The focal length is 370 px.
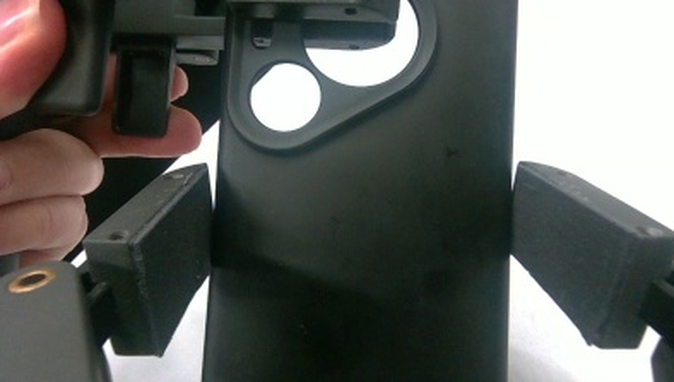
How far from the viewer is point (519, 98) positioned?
227mm

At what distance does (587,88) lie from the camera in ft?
0.678

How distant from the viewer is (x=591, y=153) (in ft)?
0.584

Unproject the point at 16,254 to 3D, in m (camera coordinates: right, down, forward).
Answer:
(-0.093, 0.018, 0.106)

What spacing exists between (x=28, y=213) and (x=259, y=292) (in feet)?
0.220

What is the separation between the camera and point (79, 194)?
114 mm

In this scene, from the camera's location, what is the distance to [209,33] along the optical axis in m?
0.111

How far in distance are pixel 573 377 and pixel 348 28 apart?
0.132 meters

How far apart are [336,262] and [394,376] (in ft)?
0.093

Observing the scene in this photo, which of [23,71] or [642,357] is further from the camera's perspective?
[642,357]

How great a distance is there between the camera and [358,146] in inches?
3.42

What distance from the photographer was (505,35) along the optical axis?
9.8cm

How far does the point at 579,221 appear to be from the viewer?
7.2 centimetres

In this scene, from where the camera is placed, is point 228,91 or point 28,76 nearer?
point 28,76

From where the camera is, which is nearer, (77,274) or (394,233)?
(77,274)

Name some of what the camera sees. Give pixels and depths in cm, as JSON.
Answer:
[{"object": "case", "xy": [366, 199], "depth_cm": 8.6}]

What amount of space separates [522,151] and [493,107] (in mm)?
127

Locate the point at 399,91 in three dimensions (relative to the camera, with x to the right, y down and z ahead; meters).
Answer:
(0.015, -0.023, 0.087)
